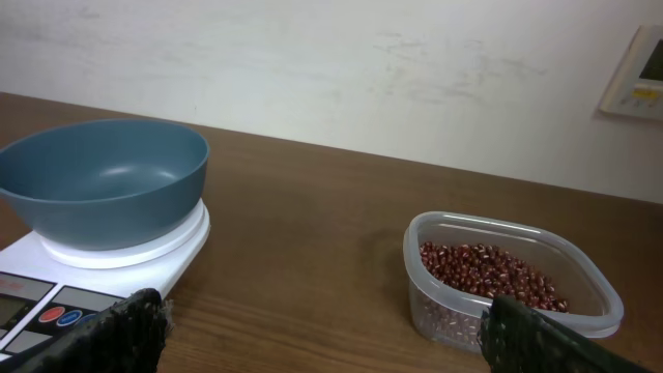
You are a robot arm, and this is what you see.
[request] would moving the gripper left put more distance between it and the scale at (63, 283)?
[reply] no
[request] In image coordinates, is the end effector's position right of the blue bowl at (102, 177)?
[reply] yes
[request] quick one: in the image, would the scale at (63, 283) go down or up to get to the blue bowl at (102, 177)?
[reply] up
